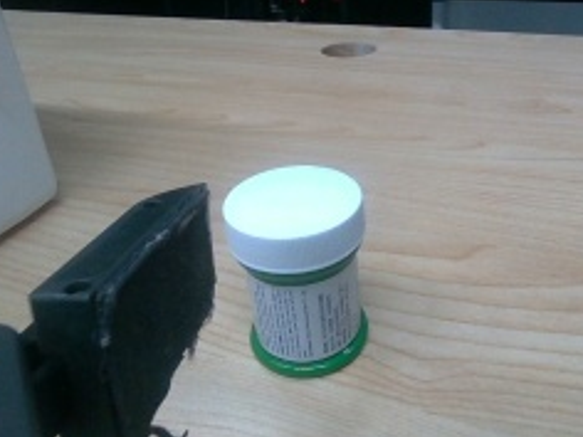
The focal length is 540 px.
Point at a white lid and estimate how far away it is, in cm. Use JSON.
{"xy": [292, 211], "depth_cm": 15.1}
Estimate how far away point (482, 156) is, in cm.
29.4
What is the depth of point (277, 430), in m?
0.151
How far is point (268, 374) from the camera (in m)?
0.169
